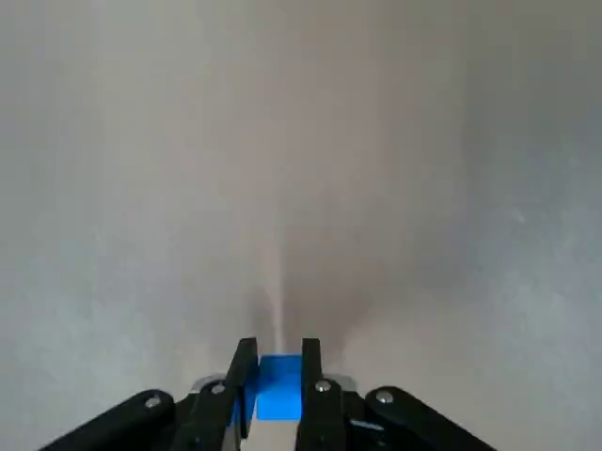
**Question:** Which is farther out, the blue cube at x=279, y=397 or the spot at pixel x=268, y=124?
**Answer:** The spot at pixel x=268, y=124 is further.

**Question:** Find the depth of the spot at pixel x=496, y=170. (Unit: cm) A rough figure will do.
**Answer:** Roughly 18 centimeters from the viewpoint.

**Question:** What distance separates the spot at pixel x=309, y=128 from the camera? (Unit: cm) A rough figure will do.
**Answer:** 18 centimeters, roughly.

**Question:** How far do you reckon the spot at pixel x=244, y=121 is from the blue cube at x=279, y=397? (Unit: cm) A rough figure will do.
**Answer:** Close to 13 centimeters.

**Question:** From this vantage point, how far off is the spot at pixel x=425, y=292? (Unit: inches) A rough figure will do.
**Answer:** Roughly 7 inches from the viewpoint.

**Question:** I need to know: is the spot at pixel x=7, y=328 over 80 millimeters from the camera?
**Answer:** yep

